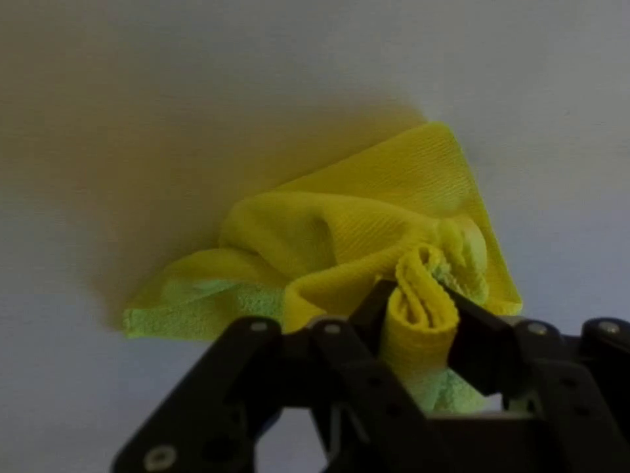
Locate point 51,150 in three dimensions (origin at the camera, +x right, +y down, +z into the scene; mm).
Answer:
(-124, -40, 228)

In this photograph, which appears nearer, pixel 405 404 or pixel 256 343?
pixel 405 404

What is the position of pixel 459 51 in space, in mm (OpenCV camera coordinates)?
(65, -84, 218)

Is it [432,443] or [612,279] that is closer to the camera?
[432,443]

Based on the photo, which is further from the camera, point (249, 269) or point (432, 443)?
point (249, 269)

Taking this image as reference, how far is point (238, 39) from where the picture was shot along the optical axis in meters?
0.206

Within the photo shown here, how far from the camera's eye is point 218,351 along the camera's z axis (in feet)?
0.375

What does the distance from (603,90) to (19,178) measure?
288mm

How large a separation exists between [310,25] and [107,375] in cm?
25.7

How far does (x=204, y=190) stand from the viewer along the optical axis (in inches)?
9.72

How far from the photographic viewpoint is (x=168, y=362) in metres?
0.323

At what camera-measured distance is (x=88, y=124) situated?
0.222 meters

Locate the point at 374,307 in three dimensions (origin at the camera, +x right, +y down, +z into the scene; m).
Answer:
(0.018, 0.021, 0.144)

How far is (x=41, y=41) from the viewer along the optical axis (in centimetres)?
20.0

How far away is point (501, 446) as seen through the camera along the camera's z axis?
0.282 ft

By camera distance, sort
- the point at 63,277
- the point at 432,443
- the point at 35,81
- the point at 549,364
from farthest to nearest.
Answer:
1. the point at 63,277
2. the point at 35,81
3. the point at 549,364
4. the point at 432,443

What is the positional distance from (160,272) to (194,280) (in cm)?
4.6

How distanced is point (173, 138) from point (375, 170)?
9.7cm

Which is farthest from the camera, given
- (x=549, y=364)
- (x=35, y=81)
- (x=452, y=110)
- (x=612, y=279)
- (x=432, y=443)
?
(x=612, y=279)

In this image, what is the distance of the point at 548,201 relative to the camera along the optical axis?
0.897ft

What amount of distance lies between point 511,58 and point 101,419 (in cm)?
35.1

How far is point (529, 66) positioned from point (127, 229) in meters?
0.217

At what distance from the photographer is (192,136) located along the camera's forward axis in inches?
9.02
